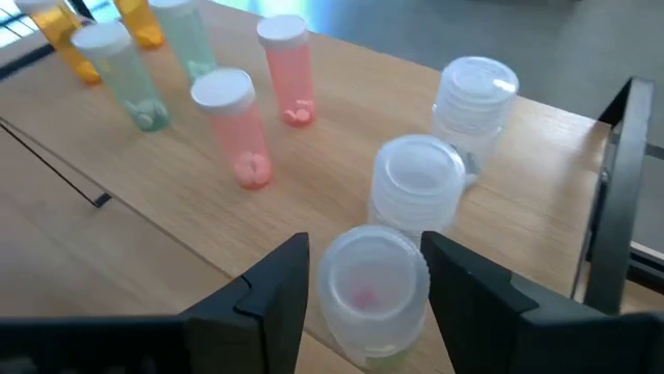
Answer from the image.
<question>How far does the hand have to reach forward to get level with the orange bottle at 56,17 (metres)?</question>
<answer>Approx. 0.143 m.</answer>
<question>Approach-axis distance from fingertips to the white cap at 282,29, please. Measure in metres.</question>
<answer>Approx. 0.093 m.</answer>
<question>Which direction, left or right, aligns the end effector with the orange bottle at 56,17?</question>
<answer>My answer: left.</answer>
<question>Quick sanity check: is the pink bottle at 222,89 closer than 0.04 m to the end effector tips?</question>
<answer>No.</answer>
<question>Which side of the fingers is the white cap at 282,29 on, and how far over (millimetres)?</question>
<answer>About 39 mm to the left.</answer>
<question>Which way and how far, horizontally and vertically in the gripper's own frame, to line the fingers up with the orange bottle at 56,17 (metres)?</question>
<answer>It's 0.193 m to the left and 0.083 m up in the gripper's frame.</answer>
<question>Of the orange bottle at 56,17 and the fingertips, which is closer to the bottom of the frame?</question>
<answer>The fingertips are nearer the bottom of the frame than the orange bottle at 56,17.</answer>
